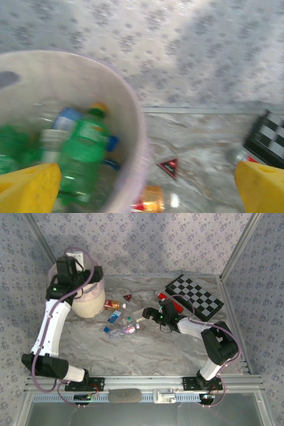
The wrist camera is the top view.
Along the gripper's forward direction, how far do the fingertips have left to the pink bin located at (138, 133)?
about 0.095 m
How far laterally do the gripper fingers have to travel to be aligned with the pink bin located at (138, 133)?
left 0.009 m
